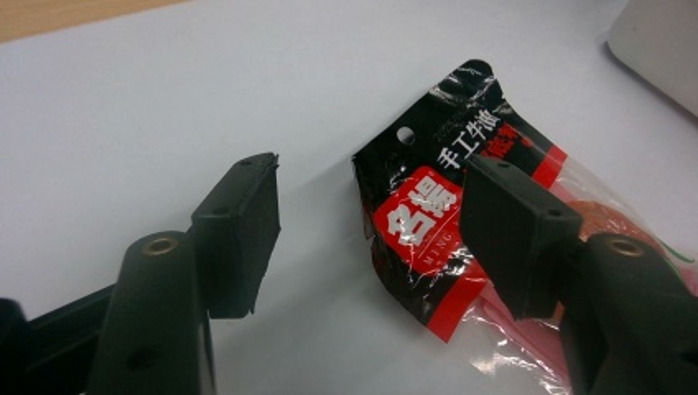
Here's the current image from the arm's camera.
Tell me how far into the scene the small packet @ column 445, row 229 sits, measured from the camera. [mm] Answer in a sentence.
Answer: The small packet @ column 445, row 229 has a depth from the camera of 134 mm.
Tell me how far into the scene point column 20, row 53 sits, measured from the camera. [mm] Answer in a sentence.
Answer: Point column 20, row 53 has a depth from the camera of 159 mm.
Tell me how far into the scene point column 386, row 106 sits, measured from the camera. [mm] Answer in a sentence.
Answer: Point column 386, row 106 has a depth from the camera of 177 mm.
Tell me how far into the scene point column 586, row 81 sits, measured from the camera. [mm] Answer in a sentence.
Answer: Point column 586, row 81 has a depth from the camera of 212 mm.
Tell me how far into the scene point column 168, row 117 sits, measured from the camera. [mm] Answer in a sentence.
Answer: Point column 168, row 117 has a depth from the camera of 154 mm.
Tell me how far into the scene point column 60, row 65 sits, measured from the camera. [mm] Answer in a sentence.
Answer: Point column 60, row 65 has a depth from the camera of 159 mm.
